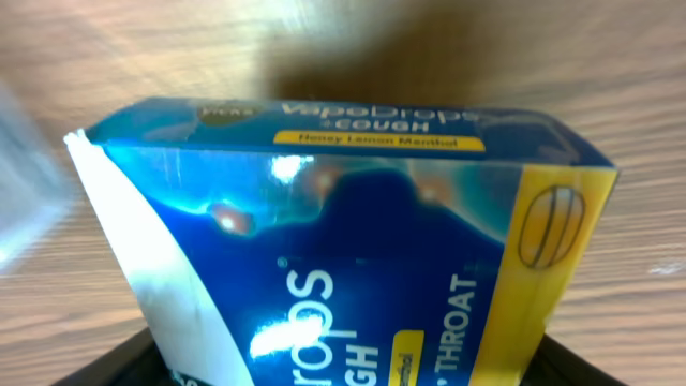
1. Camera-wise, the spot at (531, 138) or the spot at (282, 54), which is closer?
The spot at (531, 138)
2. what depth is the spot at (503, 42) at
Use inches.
4.4 inches
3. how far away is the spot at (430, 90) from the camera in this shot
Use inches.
4.8 inches
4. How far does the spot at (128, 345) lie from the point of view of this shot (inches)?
2.6 inches
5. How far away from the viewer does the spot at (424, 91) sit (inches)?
4.8 inches
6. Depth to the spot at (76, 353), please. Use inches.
9.2 inches
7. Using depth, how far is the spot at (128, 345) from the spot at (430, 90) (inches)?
4.4 inches
